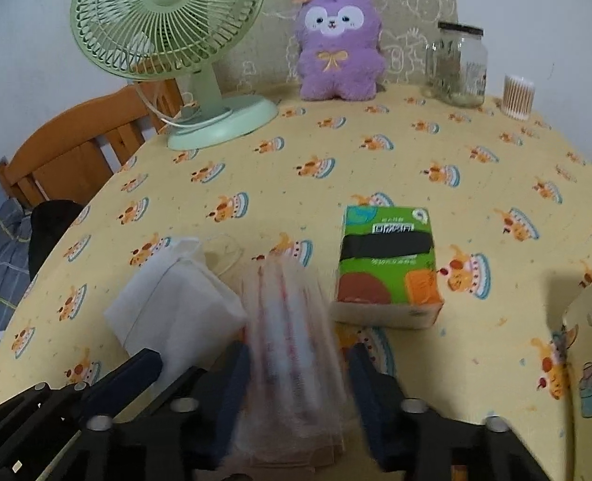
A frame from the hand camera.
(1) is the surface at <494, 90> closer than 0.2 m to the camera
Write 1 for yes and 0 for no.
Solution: 0
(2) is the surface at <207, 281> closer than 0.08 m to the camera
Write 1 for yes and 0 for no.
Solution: 0
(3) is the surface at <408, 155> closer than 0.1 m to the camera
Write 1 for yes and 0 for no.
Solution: 0
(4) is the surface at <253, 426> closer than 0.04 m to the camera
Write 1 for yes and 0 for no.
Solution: 0
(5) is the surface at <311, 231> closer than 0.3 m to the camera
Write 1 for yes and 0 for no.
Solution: 1
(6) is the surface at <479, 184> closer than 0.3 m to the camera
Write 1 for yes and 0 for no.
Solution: 1
